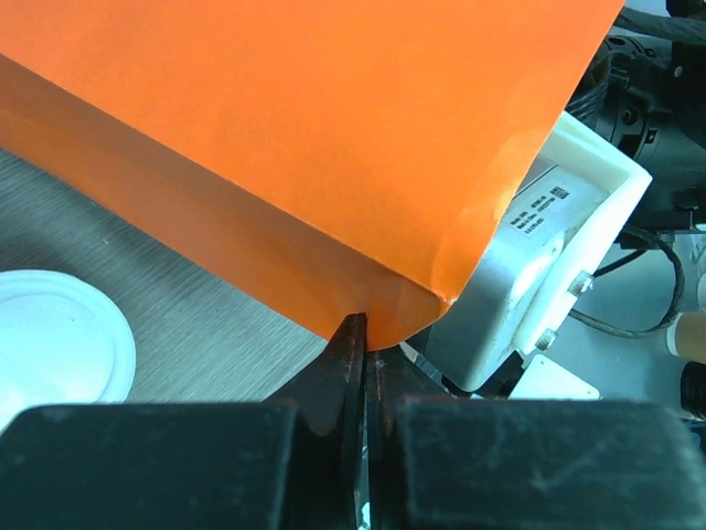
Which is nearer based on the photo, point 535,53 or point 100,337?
point 535,53

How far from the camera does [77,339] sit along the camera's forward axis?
0.799ft

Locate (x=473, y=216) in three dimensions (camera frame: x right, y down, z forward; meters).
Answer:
(0.024, -0.010, 0.094)

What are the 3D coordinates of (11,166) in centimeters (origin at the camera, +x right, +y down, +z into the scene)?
(-18.1, -5.2, 25.8)

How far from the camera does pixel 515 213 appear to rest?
0.325 feet

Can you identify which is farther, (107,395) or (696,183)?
(107,395)

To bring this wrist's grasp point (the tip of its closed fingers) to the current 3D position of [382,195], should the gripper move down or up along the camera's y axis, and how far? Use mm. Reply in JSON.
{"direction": "up", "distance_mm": 33}

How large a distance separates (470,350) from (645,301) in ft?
2.088

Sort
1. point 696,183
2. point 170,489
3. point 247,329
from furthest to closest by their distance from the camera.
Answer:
point 247,329 → point 696,183 → point 170,489

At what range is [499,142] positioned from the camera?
0.098 metres

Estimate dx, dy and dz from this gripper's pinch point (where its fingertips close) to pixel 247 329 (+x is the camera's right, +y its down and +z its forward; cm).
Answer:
(-7.5, 2.5, 18.0)

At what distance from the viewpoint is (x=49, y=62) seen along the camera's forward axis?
0.411 feet

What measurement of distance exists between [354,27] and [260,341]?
25.8cm

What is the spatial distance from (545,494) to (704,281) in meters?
0.853

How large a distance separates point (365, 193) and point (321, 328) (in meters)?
0.064

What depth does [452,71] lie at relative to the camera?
0.103 meters

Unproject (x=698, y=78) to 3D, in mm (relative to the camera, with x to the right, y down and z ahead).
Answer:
(106, -57, 140)

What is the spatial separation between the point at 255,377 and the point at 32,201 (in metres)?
0.170

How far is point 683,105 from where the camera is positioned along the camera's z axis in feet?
0.486

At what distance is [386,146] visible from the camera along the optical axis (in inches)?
4.05

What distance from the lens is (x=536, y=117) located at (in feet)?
0.319

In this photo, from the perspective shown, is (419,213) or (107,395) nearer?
(419,213)

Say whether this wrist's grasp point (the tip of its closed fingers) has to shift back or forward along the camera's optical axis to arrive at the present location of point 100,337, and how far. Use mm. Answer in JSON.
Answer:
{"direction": "forward", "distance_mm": 98}

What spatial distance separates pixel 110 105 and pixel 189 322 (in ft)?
0.685

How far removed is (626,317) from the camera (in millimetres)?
594

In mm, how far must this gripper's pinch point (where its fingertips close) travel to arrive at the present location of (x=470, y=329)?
53

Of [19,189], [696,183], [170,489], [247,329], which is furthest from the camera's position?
[247,329]
